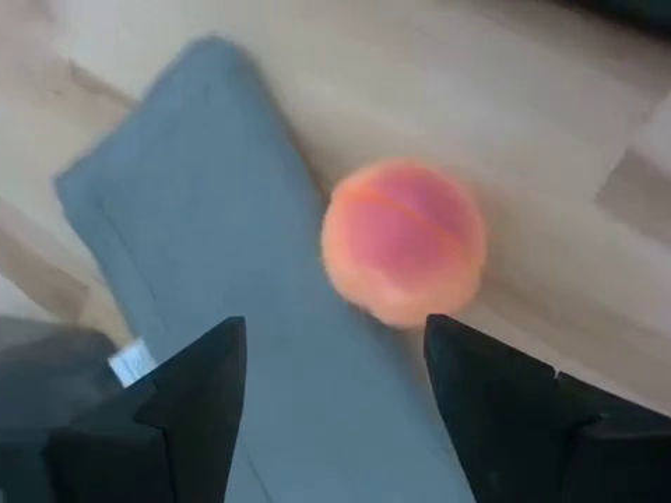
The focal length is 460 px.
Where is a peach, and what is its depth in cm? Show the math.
Position in the image: (406, 241)
Edges: (325, 217), (483, 270)
Apparent size = sqrt((483 - 325)**2 + (270 - 217)**2) = 167 px
Actual size ~ 5.0 cm
Distance = focal length * actual size / apparent size = 460 * 5.0 / 167 = 13.8 cm
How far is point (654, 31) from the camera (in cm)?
13.3
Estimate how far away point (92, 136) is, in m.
0.23
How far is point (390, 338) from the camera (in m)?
0.17
